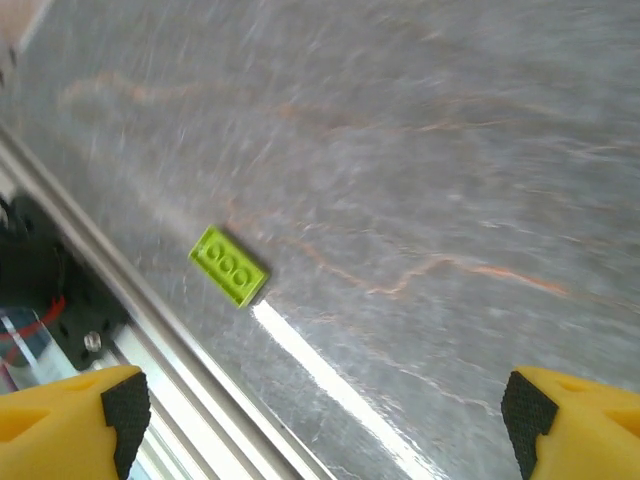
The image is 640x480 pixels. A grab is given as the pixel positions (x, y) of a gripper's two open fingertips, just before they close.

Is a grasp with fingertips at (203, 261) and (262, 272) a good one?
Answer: No

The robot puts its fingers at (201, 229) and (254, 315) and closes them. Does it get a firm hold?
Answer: Yes

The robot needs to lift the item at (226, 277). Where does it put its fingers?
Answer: [[212, 293], [252, 239]]

